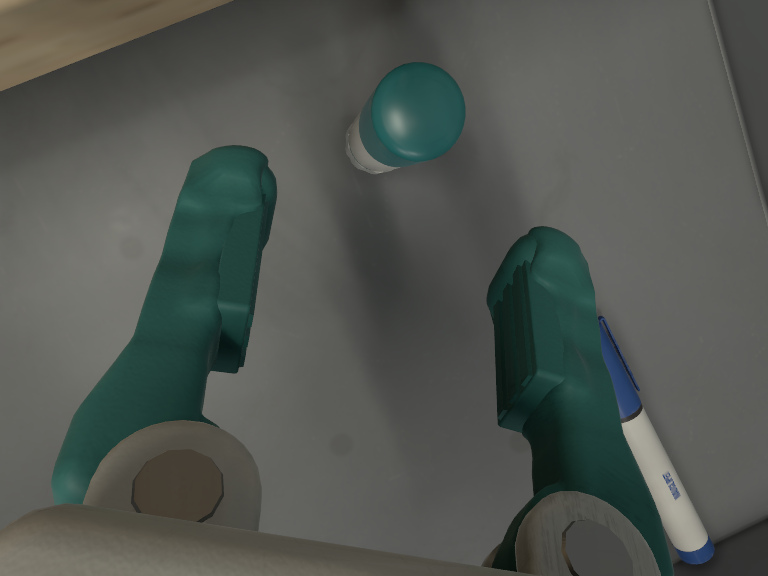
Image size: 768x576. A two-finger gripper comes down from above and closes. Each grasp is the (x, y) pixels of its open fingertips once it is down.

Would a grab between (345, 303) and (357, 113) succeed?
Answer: No

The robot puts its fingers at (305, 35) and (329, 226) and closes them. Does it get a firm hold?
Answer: No

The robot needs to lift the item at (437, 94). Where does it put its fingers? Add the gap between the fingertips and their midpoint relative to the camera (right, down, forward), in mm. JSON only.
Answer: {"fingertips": [[357, 55], [441, 189]], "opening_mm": 47, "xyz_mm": [5, -50, 178]}

